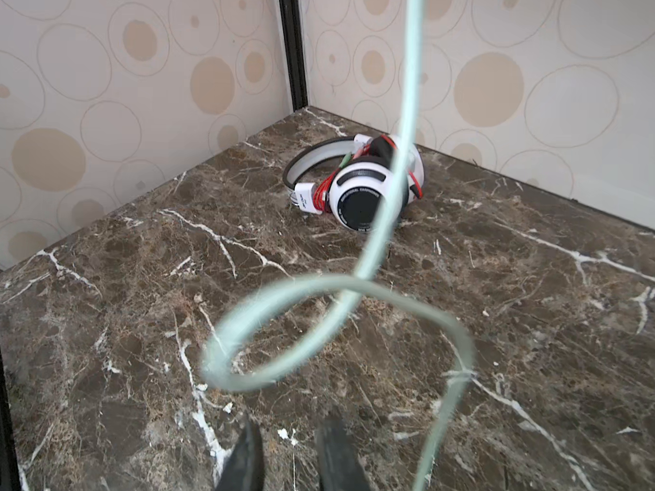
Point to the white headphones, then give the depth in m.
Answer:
(360,185), 0.418 m

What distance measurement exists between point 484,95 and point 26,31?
698 millimetres

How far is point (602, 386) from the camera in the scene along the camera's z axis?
0.330 meters

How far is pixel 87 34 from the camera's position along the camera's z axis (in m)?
0.484

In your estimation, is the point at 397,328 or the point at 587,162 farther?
the point at 587,162

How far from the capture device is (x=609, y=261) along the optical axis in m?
0.427

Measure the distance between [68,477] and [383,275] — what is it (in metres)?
0.390

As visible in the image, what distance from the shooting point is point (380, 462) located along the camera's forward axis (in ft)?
0.949

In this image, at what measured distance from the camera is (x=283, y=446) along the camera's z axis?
300 mm

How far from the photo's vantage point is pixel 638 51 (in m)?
0.418

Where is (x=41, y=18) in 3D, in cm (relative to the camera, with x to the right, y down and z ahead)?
(-42.2, -31.4, 43.8)

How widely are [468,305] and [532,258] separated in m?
0.113

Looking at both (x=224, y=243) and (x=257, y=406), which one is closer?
(x=257, y=406)

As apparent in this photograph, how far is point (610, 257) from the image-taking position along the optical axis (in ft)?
1.416

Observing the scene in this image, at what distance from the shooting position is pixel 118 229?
52.6 cm

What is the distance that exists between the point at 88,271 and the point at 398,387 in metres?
0.467

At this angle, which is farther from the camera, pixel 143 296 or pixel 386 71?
pixel 386 71

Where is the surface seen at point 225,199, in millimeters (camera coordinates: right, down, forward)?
(-183, -77, 562)
